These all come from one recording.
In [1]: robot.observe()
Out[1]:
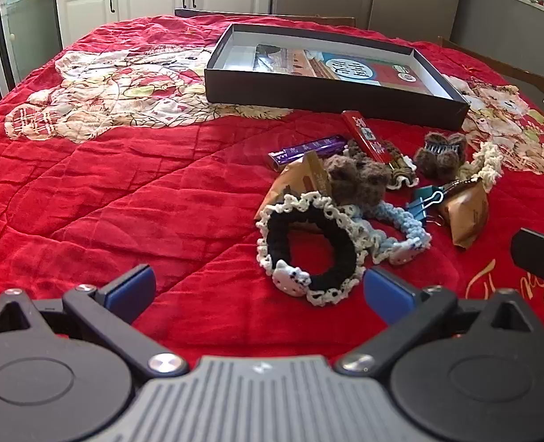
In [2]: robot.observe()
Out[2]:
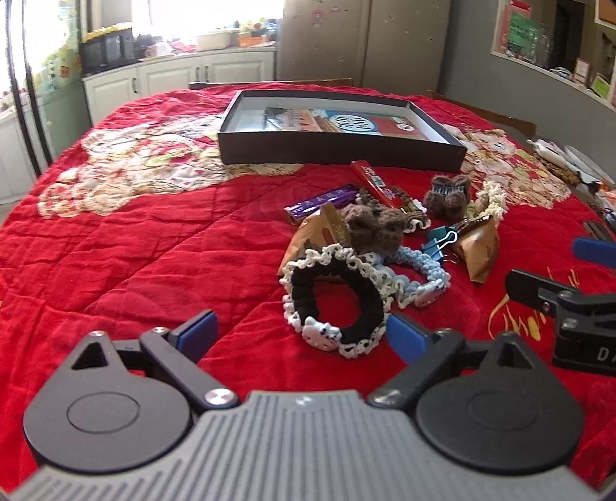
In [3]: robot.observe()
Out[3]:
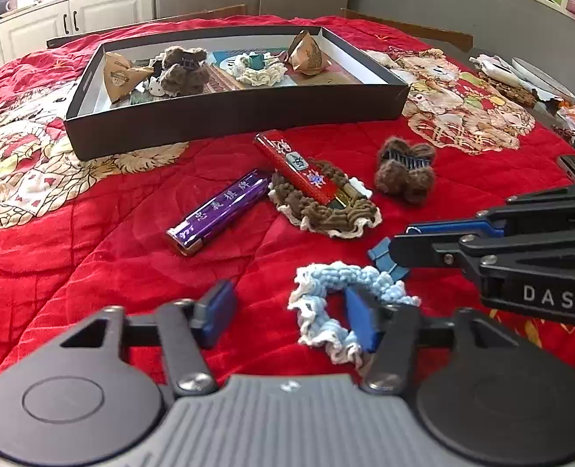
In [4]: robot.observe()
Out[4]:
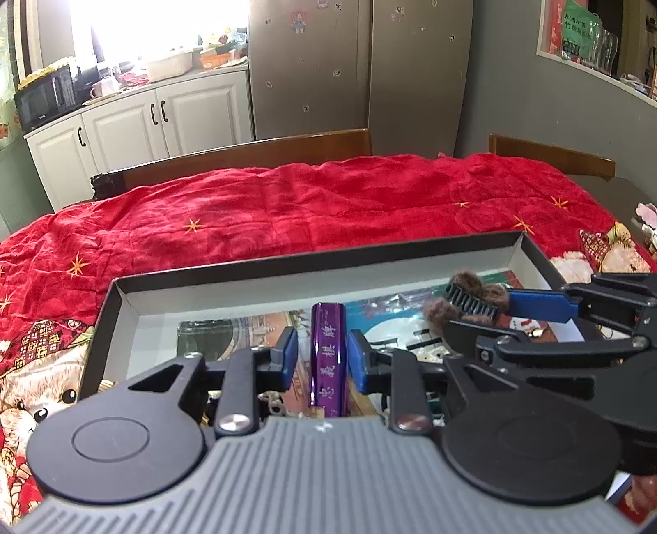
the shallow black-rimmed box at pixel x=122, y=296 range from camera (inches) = 6.9
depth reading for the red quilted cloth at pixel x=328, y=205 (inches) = 11.8
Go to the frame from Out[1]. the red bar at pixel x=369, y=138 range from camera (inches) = 11.2
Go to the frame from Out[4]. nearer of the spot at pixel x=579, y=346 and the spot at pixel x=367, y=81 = spot at pixel x=579, y=346
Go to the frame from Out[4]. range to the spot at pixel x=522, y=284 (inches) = 8.4
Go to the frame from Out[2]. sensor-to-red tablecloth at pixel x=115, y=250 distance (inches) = 8.2
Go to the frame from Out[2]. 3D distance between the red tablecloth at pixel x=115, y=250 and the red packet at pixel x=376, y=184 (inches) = 9.7
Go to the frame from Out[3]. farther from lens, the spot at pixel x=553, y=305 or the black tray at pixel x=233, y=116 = black tray at pixel x=233, y=116
